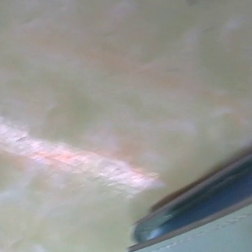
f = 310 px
Operator question: is the holder at column 210, row 250 on the right of the gripper?
Answer:
yes
In the end effector's frame, what's the up/down move from the current aim to the holder at column 210, row 250?
Answer:
Target offset 28 mm down.
Tell me whether the dark blue strip at column 226, row 187 is left or right of the end effector.
Answer:
Right, as far as I can tell.
How far does the dark blue strip at column 226, row 187 lie from the point of view of this shot?
Answer:
It's about 118 mm away.
how far do I still have to push forward to be even with the holder at column 210, row 250
Answer:
Roughly 11 mm ahead of the tips.
